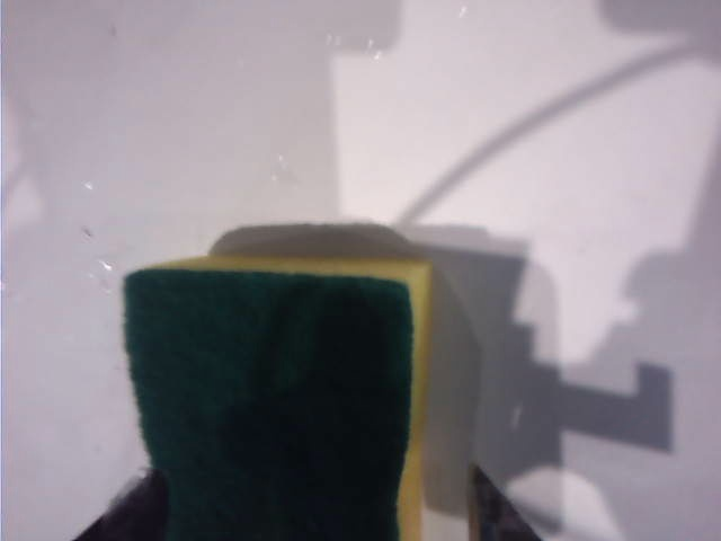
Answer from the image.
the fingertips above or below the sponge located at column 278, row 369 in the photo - below
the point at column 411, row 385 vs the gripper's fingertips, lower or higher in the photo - higher
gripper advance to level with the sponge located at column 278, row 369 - 0.02 metres
